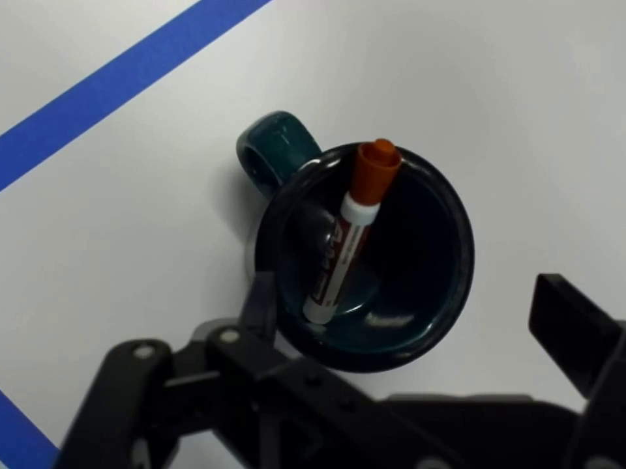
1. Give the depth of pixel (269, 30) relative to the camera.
About 29.9 centimeters.
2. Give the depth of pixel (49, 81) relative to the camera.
About 26.9 centimeters.
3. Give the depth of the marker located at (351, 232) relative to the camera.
About 23.3 centimeters.
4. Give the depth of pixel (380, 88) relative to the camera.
About 31.5 centimeters.
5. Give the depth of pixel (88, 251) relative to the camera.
About 27.2 centimeters.
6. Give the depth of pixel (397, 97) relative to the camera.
About 31.7 centimeters.
